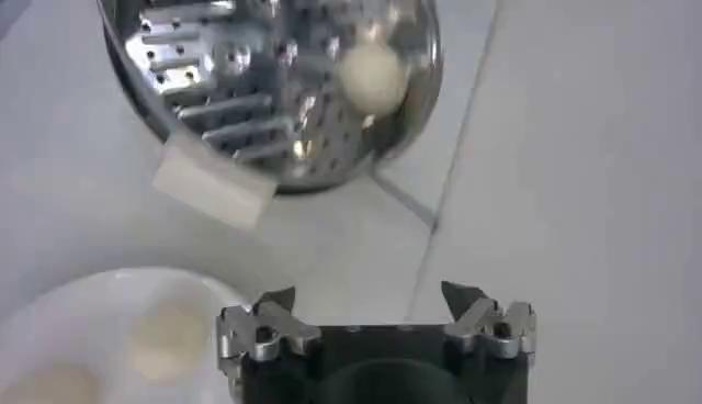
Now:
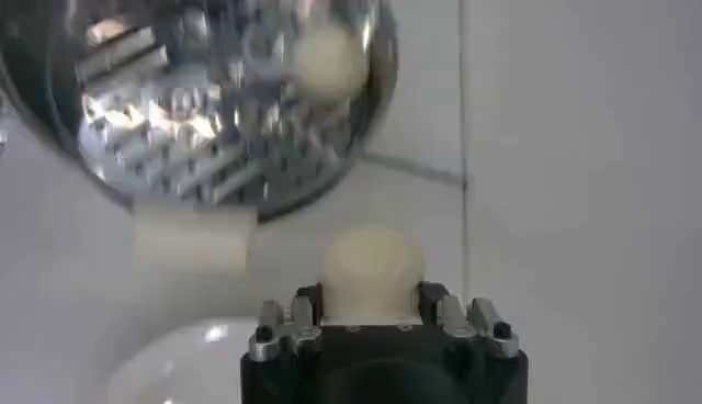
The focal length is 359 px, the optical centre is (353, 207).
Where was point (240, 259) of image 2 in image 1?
[250, 220]
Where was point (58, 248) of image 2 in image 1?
[37, 148]
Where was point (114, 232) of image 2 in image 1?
[102, 152]
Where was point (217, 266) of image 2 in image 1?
[227, 219]
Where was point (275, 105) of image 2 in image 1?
[314, 95]
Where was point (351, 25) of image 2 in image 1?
[403, 55]
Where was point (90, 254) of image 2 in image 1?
[70, 165]
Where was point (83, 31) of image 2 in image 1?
out of view
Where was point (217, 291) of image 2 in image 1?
[186, 245]
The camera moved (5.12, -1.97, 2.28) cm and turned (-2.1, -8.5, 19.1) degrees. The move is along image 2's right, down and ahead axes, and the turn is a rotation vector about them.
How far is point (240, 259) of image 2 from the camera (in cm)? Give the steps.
Same point in image 1: (250, 220)
Lens distortion: small
Without the rotation = (250, 220) rotated by (2.1, 8.5, -19.1) degrees = (312, 230)
Shift in x = 312 - 240 = 72 px
Pixels from centre = 312 - 353 = -41 px
Depth = (focal length * move right - pixels from centre * move ahead) / shift = (359 * 5.12 - (-41) * 2.28) / 72 = (1838.08 - (-93.48)) / 72 = 1931.56 / 72 = 26.8 cm
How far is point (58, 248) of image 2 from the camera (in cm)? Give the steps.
Same point in image 1: (37, 148)
Lens distortion: small
Without the rotation = (37, 148) rotated by (2.1, 8.5, -19.1) degrees = (117, 229)
Shift in x = 117 - 58 = 59 px
Pixels from centre = 117 - 353 = -236 px
Depth = (focal length * move right - pixels from centre * move ahead) / shift = (359 * 5.12 - (-236) * 2.28) / 59 = (1838.08 - (-538.08)) / 59 = 2376.16 / 59 = 40.3 cm
